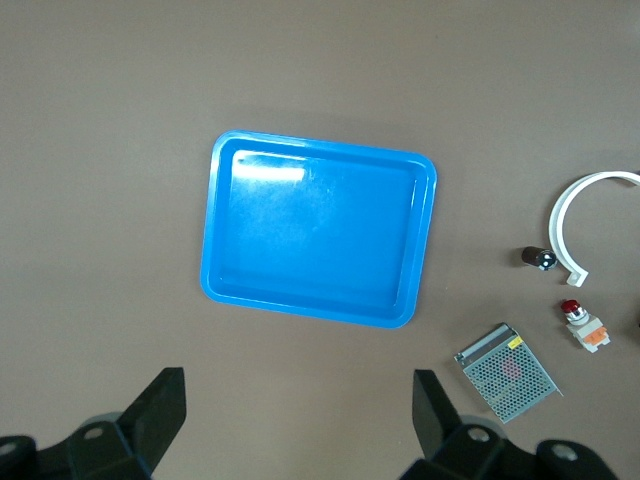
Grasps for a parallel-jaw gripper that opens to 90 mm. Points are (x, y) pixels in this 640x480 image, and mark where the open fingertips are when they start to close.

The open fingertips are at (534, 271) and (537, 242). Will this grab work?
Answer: Yes

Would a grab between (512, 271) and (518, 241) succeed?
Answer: No

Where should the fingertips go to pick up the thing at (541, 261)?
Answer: [[530, 272], [542, 241]]

